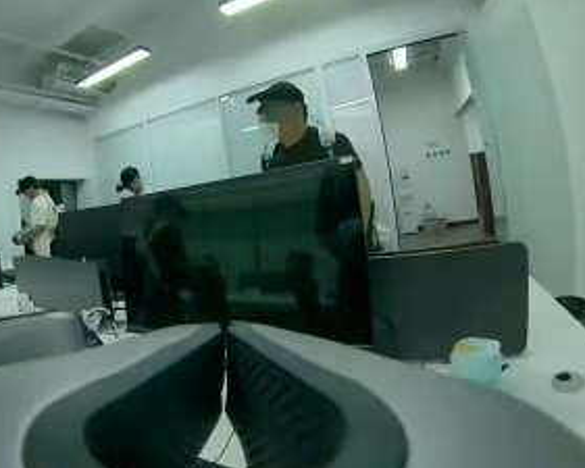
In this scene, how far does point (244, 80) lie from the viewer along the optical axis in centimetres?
293.7

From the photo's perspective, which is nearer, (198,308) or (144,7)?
(198,308)

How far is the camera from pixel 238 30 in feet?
9.27

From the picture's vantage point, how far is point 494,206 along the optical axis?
2753 millimetres

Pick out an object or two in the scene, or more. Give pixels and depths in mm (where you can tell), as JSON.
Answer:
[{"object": "dark monitor", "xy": [236, 252], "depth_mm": 645}, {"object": "small teal bottle", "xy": [475, 360], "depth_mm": 453}, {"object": "person", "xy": [288, 132]}]

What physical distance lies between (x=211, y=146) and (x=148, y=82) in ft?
4.17

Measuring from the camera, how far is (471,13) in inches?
86.22

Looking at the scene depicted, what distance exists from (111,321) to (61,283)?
30.5cm

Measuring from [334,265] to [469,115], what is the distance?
9.504 feet

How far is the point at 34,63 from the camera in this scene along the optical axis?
284.0 centimetres

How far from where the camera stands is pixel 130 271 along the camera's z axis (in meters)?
0.74

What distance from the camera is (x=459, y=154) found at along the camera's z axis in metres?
2.85

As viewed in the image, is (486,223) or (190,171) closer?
(486,223)

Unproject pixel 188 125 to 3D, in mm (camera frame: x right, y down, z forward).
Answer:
(-1169, -1218, 3277)

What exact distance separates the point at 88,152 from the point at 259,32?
3.09m

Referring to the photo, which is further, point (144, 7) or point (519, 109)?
point (144, 7)

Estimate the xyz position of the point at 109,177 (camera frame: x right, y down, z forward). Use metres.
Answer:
(-2.492, -0.712, 3.781)

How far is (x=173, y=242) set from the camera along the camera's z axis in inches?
27.30
